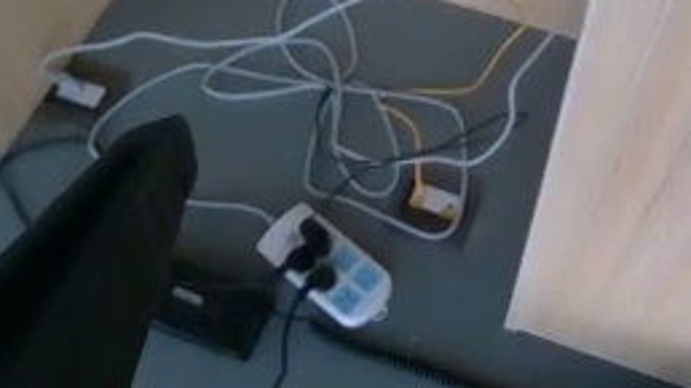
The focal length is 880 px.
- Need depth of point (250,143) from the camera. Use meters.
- 1.134 meters
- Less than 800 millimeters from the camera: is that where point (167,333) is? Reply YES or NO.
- NO
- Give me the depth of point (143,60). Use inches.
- 46.9 inches
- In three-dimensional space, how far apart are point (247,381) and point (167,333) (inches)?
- 4.4 inches
